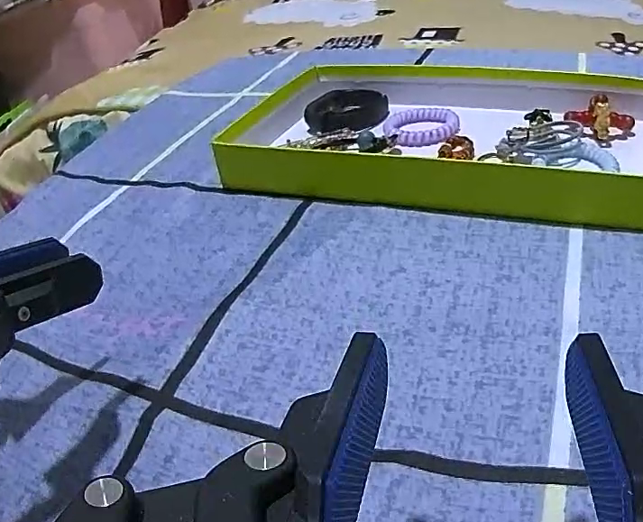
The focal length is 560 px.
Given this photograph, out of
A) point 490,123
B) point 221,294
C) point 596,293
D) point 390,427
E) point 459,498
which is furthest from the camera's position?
point 490,123

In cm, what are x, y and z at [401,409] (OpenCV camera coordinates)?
(2.8, 5.6, 20.2)

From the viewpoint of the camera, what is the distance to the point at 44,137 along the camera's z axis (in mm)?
831

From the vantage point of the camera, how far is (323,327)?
9.74 inches

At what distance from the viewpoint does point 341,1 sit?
3.712 ft

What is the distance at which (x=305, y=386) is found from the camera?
8.70 inches

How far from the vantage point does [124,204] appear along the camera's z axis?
378mm

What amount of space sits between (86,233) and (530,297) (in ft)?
0.928

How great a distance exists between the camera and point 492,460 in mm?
175

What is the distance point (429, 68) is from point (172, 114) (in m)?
0.251

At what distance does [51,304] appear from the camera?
184mm

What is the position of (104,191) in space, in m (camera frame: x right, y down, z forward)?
(-0.168, -0.048, 0.399)

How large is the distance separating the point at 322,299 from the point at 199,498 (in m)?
0.187

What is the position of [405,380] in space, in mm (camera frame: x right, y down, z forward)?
(32, 47, 214)

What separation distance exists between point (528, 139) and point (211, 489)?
29.9 cm

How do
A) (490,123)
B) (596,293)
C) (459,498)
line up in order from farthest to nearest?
(490,123) → (596,293) → (459,498)

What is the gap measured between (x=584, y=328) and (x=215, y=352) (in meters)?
0.160

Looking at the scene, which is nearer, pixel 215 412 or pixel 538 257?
pixel 215 412

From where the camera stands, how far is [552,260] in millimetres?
251

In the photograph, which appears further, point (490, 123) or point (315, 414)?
point (490, 123)

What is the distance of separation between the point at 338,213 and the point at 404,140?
0.086 metres

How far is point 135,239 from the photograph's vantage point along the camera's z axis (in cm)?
33.8
